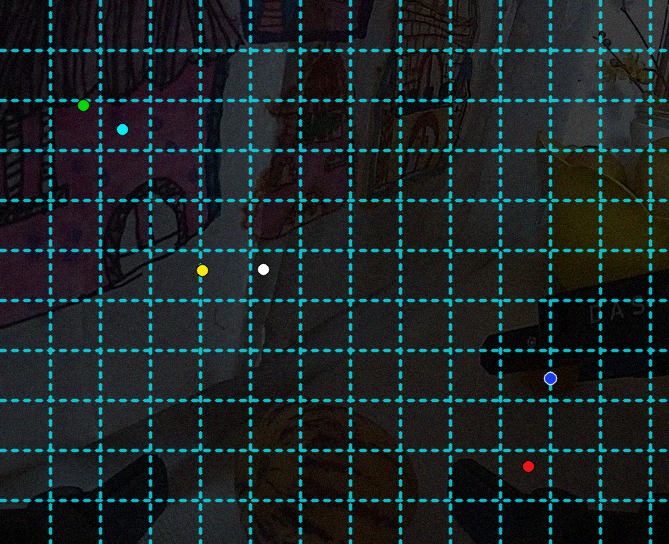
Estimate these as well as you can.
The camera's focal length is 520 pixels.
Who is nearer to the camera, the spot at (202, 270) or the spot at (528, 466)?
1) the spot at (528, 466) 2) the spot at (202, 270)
2)
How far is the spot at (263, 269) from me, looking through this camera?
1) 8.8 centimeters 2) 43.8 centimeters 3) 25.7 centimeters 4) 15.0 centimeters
4)
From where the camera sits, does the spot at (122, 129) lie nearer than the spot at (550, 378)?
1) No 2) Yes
2)
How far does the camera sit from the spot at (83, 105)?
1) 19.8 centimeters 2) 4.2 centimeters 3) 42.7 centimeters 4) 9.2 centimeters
4)
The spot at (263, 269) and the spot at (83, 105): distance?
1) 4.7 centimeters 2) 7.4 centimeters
2)
